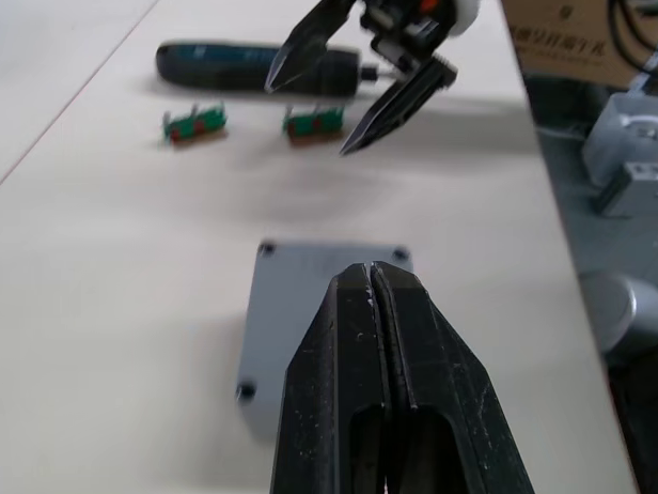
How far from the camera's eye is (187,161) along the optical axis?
310 millimetres

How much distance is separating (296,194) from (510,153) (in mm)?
173

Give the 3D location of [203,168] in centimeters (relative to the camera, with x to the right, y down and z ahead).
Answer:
(-9.2, -5.7, 30.6)

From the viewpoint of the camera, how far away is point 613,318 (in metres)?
0.370

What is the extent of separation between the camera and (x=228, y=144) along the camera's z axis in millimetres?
322

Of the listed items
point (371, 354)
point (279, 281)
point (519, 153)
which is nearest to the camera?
point (371, 354)

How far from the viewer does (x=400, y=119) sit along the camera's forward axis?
0.267 m

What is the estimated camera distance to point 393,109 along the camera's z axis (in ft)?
0.849

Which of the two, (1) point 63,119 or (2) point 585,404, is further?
(1) point 63,119

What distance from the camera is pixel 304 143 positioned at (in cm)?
32.5

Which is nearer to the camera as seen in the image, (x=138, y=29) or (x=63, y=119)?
(x=63, y=119)

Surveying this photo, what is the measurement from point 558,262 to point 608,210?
41.99 inches

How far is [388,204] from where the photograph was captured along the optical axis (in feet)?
0.945

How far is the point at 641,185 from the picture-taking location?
1.051 meters

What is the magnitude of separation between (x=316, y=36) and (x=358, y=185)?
10.2 cm

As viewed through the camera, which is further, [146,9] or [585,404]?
[146,9]

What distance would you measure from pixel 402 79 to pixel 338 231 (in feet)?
0.340

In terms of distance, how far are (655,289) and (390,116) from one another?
30.8 centimetres

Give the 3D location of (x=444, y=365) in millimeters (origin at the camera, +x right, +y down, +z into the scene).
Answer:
(17, 18, 62)

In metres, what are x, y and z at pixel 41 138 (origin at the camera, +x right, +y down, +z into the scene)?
(-0.224, -0.084, 0.321)

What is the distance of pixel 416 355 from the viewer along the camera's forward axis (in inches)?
2.47

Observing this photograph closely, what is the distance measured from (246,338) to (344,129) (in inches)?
8.26

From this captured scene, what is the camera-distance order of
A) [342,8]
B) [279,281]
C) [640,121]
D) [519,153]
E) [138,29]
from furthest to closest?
[640,121] → [138,29] → [519,153] → [342,8] → [279,281]
